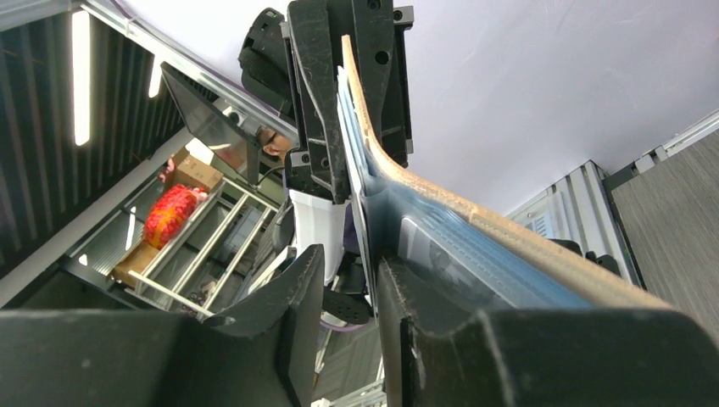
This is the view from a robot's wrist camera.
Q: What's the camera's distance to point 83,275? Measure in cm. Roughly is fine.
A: 351 centimeters
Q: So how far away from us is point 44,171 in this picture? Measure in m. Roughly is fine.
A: 2.88 meters
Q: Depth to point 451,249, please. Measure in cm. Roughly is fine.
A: 10 centimeters
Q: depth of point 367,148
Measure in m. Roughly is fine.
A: 0.12 meters
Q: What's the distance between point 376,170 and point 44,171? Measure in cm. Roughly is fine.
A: 372 centimeters
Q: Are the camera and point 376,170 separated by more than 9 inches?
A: no
